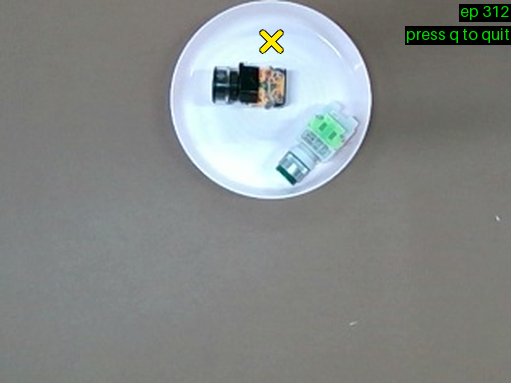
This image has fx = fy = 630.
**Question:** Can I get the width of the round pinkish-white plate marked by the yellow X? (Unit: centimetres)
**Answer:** 18.8 centimeters

